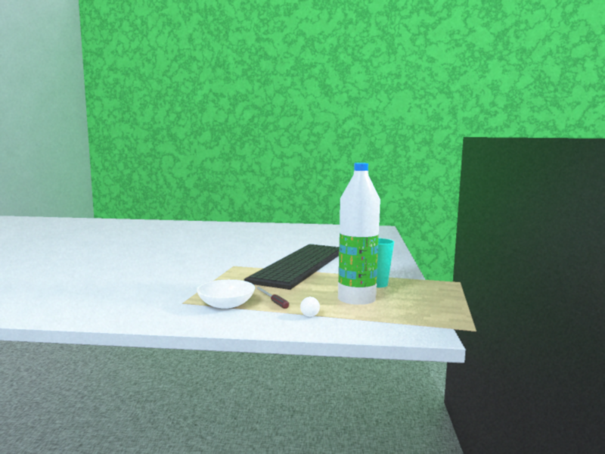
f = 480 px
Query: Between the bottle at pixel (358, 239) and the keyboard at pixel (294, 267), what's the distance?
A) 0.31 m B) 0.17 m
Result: A
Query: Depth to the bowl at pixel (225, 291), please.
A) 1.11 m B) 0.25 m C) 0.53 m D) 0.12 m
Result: A
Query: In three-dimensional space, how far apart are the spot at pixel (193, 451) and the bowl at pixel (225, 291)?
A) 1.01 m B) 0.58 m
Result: A
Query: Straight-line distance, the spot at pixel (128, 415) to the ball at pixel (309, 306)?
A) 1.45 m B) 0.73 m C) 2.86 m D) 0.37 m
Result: A
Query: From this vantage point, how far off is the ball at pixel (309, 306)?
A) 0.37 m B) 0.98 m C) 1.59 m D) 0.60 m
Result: B
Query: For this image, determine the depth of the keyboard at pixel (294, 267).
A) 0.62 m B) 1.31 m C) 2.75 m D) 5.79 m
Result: B
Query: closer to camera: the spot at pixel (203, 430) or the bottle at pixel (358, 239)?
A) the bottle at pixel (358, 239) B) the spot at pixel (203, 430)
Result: A
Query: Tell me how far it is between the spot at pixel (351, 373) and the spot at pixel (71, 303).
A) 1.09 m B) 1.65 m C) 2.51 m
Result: B
